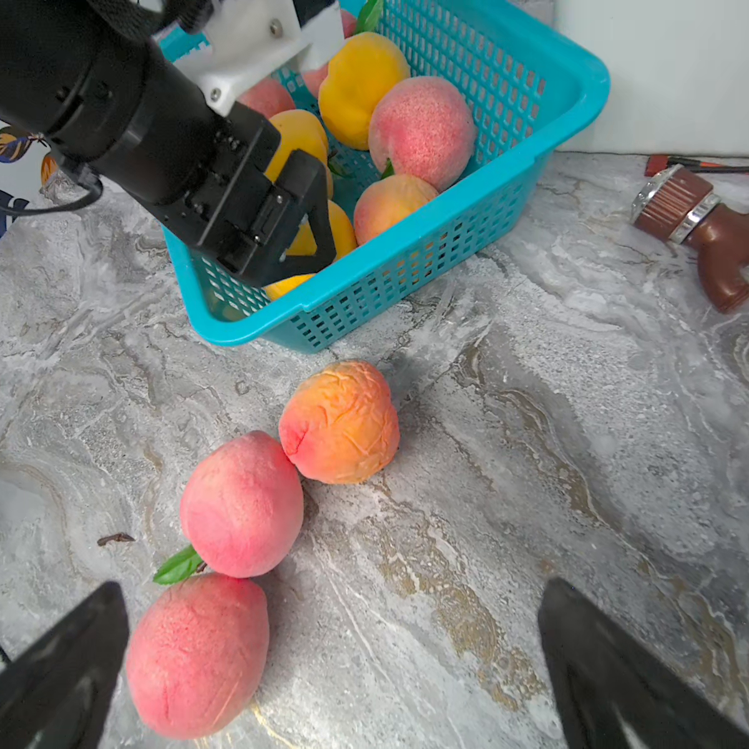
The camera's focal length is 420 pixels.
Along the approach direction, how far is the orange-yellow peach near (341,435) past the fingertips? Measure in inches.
The orange-yellow peach near (341,435) is 5.2in ahead.
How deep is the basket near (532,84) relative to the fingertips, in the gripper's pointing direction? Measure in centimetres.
That'd be 24.3cm.
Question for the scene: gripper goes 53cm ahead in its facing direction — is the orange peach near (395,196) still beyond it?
nope
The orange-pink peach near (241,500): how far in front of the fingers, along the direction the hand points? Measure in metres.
Approximately 0.109m.
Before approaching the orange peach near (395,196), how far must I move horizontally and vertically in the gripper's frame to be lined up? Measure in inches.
To line the gripper up with the orange peach near (395,196) in its own frame, it should move 1.4in right and 2.3in up.
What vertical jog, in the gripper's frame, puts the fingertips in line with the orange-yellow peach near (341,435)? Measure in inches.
Move 1.9in down.
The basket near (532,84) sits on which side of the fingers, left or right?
Right, no doubt.
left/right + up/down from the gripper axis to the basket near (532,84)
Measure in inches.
The in-plane displacement from the gripper axis to the basket near (532,84) amounts to 4.7in right and 4.6in up.
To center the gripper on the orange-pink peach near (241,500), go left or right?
Left, no doubt.
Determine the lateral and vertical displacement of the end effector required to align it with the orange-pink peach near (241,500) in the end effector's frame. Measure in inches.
It's 2.1in left and 2.9in down in the gripper's frame.
